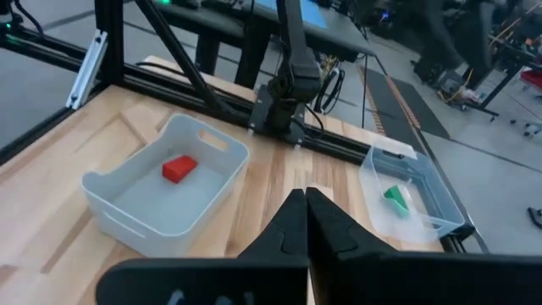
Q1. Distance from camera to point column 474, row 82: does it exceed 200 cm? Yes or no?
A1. Yes.

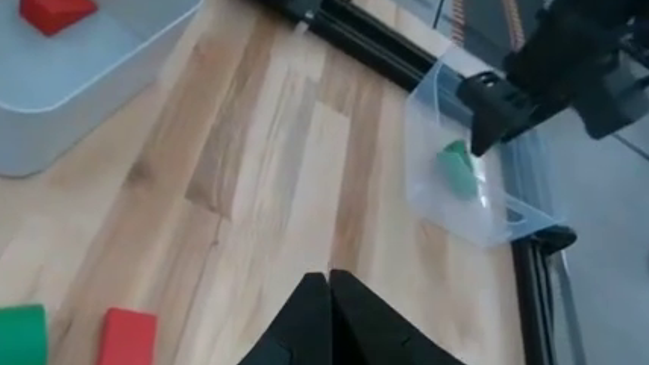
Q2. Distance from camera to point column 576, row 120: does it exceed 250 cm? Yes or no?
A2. Yes.

